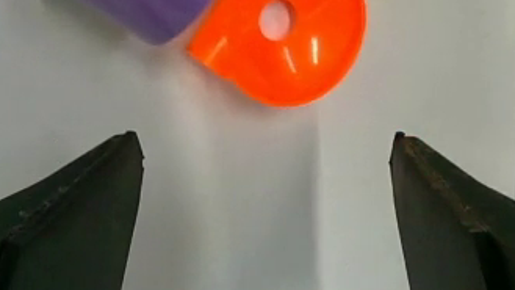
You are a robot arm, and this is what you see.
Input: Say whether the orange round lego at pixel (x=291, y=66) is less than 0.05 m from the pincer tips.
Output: yep
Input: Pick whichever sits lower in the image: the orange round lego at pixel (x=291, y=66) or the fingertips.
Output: the fingertips
